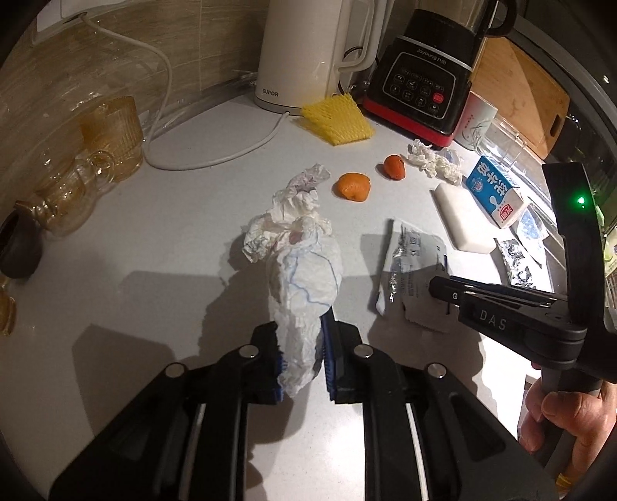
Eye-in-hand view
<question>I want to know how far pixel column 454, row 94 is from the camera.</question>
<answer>Roughly 28.4 cm from the viewpoint.</answer>
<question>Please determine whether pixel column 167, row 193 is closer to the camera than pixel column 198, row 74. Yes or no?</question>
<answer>yes</answer>
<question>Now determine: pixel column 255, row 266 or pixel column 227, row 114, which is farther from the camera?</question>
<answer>Pixel column 227, row 114 is deeper.</answer>
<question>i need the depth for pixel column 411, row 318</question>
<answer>Somewhere near 17.3 cm.</answer>
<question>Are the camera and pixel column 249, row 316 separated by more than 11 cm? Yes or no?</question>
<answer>yes</answer>
